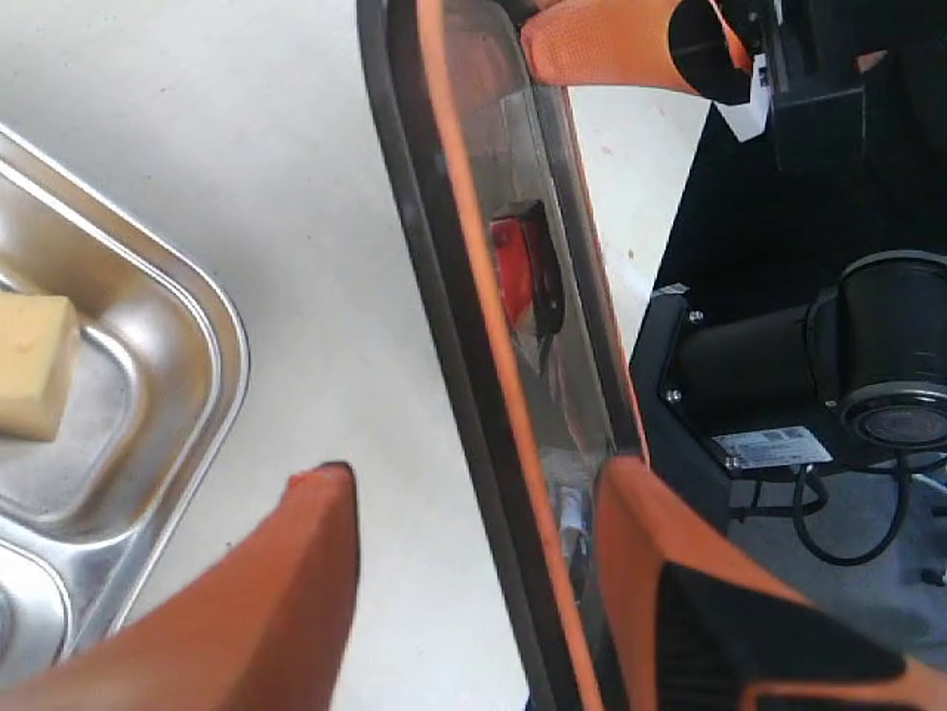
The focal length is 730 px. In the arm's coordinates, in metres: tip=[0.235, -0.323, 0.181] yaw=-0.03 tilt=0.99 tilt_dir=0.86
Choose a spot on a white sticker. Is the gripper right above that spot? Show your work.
White sticker: pixel (762, 445)
Going straight down, the gripper lands at: (163, 547)
Offset right in the image ≈ 0.360 m
Offset up in the image ≈ 0.076 m
Image right, in the arm's axes = (cos(yaw), sin(yaw)) = (cos(-0.03), sin(-0.03)) = (1.000, -0.030)
Image up, in the arm's axes = (-sin(yaw), cos(yaw)) = (0.030, 1.000)
Move = offset right × image right + offset up × image up = 0.360 × (1.000, -0.030) + 0.076 × (0.030, 1.000) = (0.362, 0.065) m
New position = tip + move = (0.235, -0.323) + (0.362, 0.065) = (0.597, -0.258) m
Distance to move = √(0.362² + 0.065²) = 0.368 m
Lined up (within 0.02 m)? 0.368 ≥ 0.02, so no
